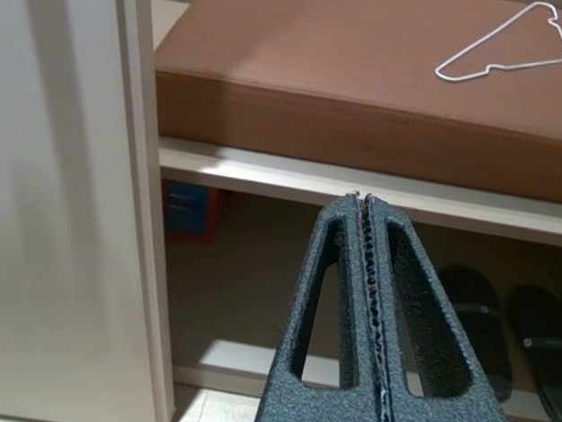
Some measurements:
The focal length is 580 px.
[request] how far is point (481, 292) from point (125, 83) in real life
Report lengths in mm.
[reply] roughly 732 millimeters
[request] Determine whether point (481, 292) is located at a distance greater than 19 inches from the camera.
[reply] yes
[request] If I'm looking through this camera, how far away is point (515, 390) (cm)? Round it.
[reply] Close to 87 centimeters.
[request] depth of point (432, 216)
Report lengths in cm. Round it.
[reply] Around 64 centimeters.
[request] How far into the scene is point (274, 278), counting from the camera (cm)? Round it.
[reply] About 103 centimeters.
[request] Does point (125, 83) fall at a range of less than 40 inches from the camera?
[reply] yes
